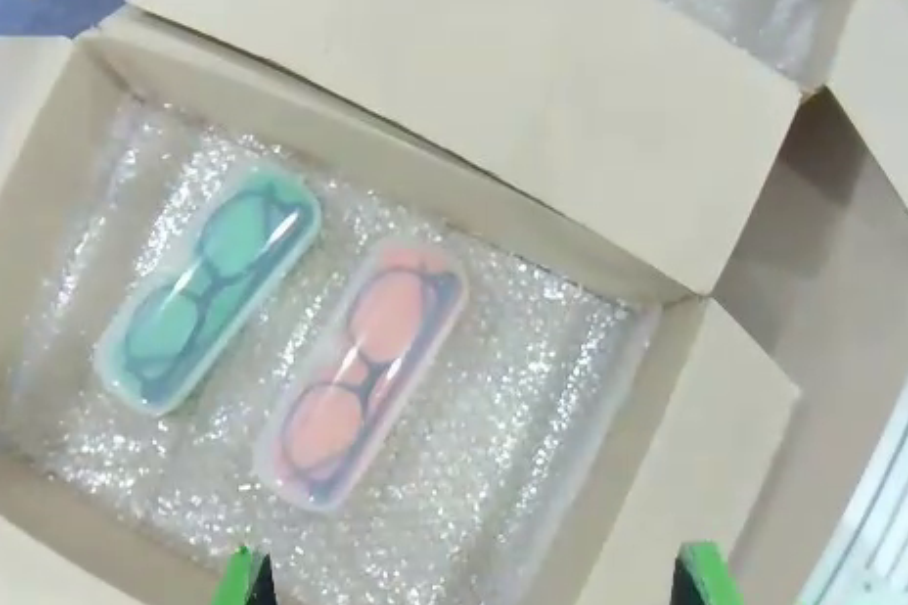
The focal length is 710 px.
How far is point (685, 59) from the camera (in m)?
0.334
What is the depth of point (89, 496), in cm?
41.1
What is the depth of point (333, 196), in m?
0.418
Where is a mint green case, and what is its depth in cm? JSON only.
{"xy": [179, 320], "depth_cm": 40.7}
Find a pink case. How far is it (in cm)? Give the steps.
Pixel: (404, 300)
Endpoints: (284, 498), (436, 247)
Size in pixels = √((436 - 284)² + (498 - 247)²) = 293 px
Real size ≈ 17.5 cm
Depth = focal length × real size / size in pixels = 710 × 17.5 / 293 = 42.4 cm
